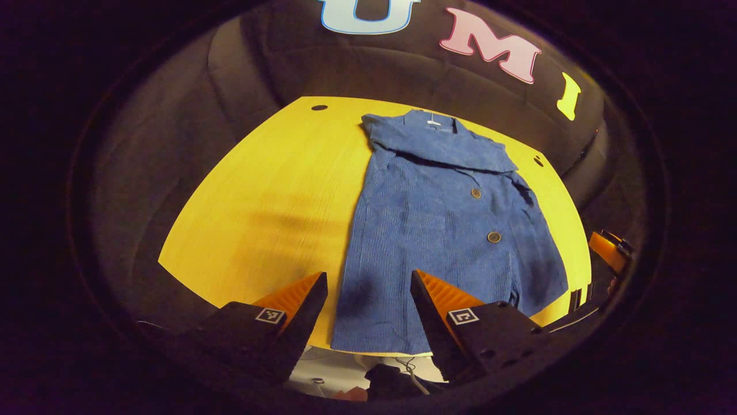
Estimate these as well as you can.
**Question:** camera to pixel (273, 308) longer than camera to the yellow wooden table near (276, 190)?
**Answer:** No.

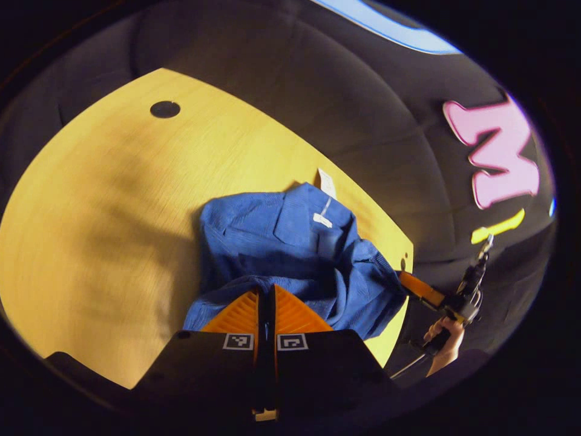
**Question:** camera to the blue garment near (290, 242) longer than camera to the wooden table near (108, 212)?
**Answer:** Yes.

